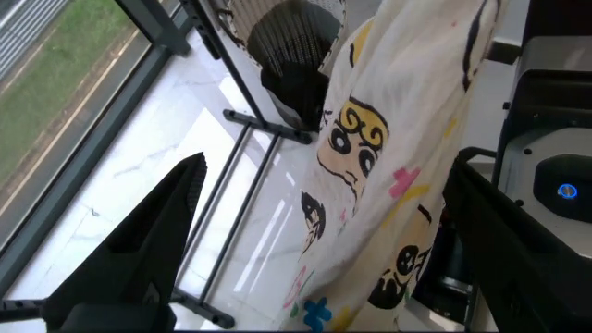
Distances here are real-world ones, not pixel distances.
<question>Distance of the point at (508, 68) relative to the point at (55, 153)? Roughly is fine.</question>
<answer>6 ft</answer>
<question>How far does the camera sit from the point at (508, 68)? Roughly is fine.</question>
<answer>4 ft</answer>
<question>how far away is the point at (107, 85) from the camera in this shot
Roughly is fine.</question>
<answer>5 ft</answer>
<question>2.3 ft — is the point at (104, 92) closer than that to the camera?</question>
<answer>No</answer>
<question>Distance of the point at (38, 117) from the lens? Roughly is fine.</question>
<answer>4 ft</answer>
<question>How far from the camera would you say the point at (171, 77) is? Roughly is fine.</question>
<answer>5 ft</answer>
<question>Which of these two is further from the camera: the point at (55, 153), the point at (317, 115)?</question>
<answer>The point at (55, 153)</answer>
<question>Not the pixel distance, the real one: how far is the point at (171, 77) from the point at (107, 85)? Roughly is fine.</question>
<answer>1 ft</answer>
